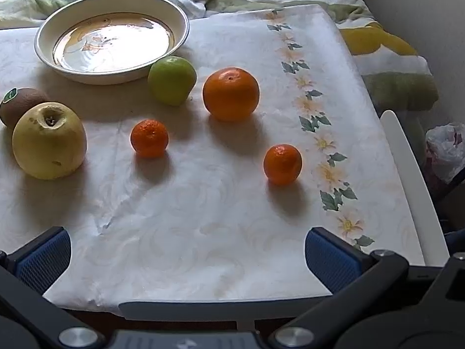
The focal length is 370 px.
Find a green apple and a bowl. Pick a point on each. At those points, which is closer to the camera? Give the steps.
Green apple: pixel (49, 137), depth ~ 30.2 cm
Bowl: pixel (106, 38), depth ~ 47.6 cm
Compare the depths: 30.2 < 47.6
Answer: green apple
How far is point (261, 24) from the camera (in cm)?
52.2
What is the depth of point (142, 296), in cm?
26.4
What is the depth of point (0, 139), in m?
0.366
